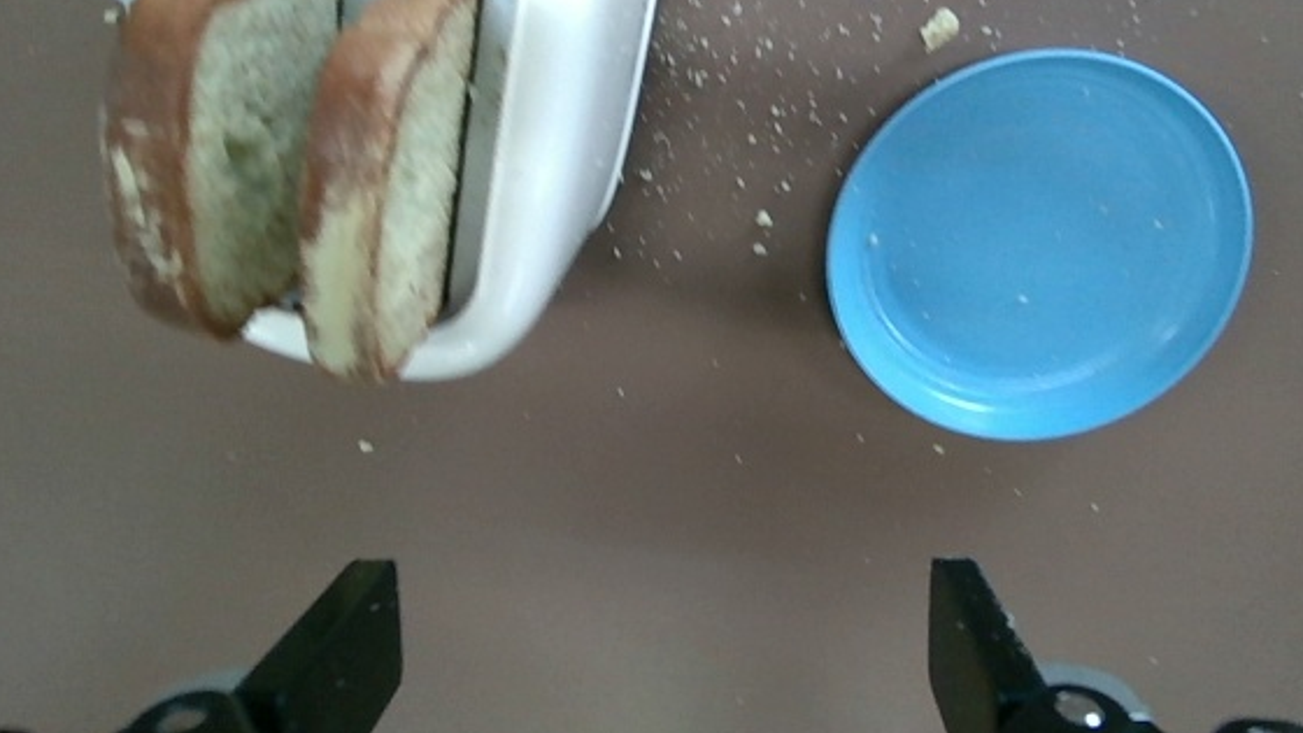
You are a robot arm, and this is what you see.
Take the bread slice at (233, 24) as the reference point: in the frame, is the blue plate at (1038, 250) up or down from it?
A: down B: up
A
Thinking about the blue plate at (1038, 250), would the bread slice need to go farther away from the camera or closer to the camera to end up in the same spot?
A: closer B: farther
B
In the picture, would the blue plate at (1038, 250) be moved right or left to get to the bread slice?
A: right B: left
B
